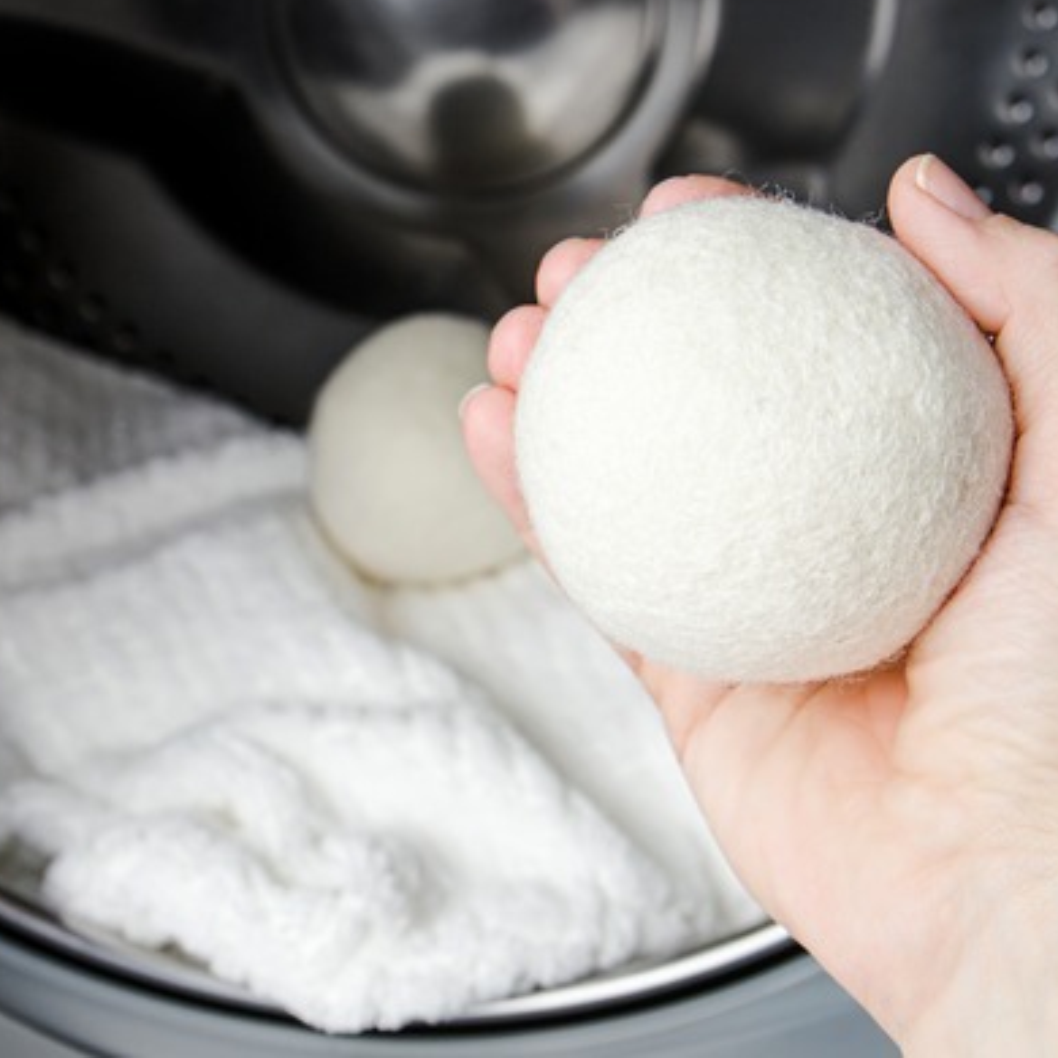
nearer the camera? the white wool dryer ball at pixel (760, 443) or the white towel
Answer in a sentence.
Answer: Between the white wool dryer ball at pixel (760, 443) and the white towel, the one that comes first in depth is the white wool dryer ball.
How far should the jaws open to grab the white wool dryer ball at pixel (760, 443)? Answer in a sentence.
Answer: Edge to edge, the white wool dryer ball at pixel (760, 443) spans 0.076 m.
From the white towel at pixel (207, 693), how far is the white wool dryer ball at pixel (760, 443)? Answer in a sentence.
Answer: The white towel at pixel (207, 693) and the white wool dryer ball at pixel (760, 443) are 0.216 m apart.
